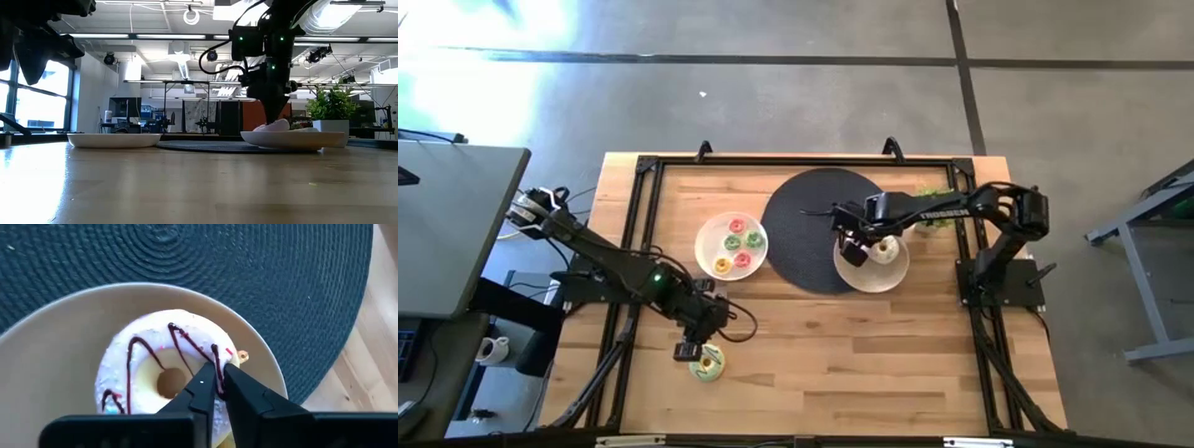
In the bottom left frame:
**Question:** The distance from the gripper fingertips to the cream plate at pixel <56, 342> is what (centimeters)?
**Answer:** 10.6cm, roughly.

